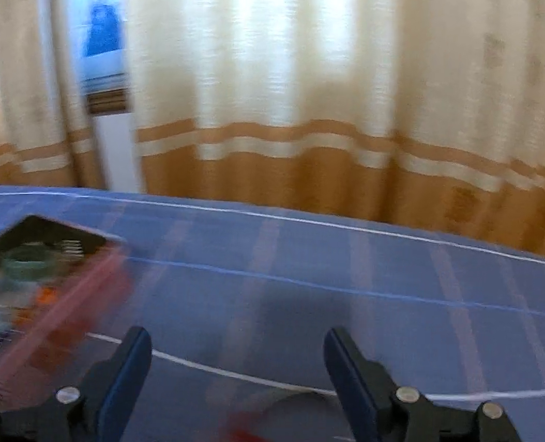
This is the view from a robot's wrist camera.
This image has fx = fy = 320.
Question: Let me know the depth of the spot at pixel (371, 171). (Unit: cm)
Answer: 63.0cm

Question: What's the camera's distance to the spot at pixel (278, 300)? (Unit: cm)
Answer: 24.2cm

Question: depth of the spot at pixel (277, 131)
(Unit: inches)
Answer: 24.1in

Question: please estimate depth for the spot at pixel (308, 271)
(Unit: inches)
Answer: 10.7in

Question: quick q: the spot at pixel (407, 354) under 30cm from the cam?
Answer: Yes

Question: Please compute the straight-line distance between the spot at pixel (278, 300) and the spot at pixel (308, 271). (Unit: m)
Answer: 0.044m

